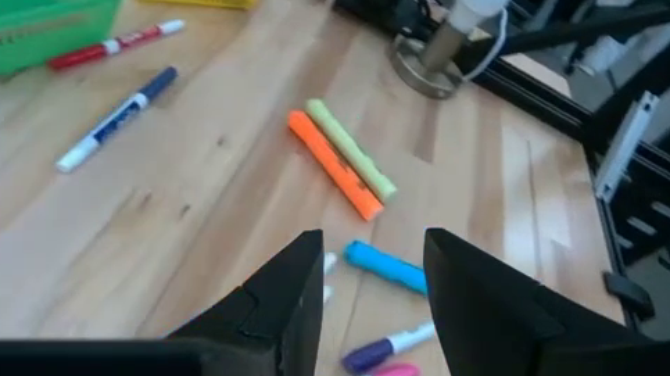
Input: in gripper frame, up/down to the red marker located at (x=107, y=49) in cm? Number only. Count down as positive.
Output: -2.6
Input: Is the blue-and-white marker located at (x=135, y=104) left or right of the robot hand?
Output: left
Input: Identify whether the red marker located at (x=107, y=49) is left or right of the gripper in the image.
Output: left
Input: Robot, how far are your fingertips from the orange highlighter located at (x=339, y=169) in cm? Number only.
Output: 28.1
Input: Robot self-check: advance 20 centimeters in gripper direction; still short of the red marker located at (x=107, y=49)? (Y/N)
Output: Y
Input: Along the direction of approach, how far does the blue-and-white marker located at (x=135, y=104) lie ahead of the tips in cm? Number only.
Output: 25.1
